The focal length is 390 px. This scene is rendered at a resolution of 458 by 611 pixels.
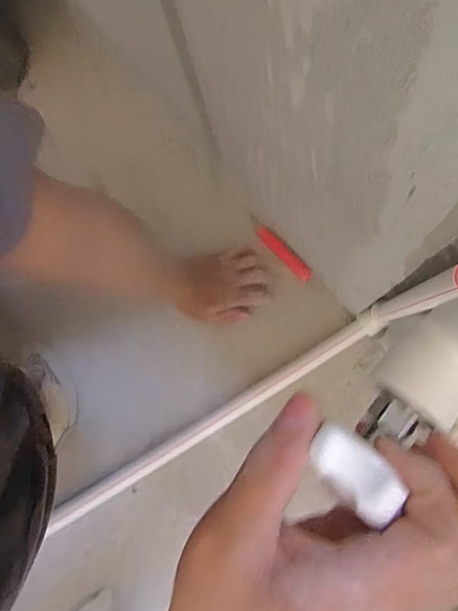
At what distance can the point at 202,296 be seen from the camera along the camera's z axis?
1.953 ft

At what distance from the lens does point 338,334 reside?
22.50 inches

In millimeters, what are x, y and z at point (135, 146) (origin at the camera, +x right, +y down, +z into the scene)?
(-203, -377, 887)

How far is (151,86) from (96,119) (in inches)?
5.71

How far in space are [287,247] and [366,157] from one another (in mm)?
361

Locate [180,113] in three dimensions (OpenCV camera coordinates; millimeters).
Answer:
(-99, -436, 835)

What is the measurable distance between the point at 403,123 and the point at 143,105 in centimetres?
77.8

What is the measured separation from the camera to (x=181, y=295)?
0.599m

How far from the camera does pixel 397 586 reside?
5.83 inches

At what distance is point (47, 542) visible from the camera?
616 mm

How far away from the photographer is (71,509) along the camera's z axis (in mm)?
588

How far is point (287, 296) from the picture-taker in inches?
23.85

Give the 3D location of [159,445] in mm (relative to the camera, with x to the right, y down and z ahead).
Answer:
(-88, 181, 599)

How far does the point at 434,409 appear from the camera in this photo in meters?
0.180

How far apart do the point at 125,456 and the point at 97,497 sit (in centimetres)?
5.6

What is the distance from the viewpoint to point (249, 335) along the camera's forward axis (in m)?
0.609

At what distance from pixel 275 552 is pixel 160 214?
2.843 feet
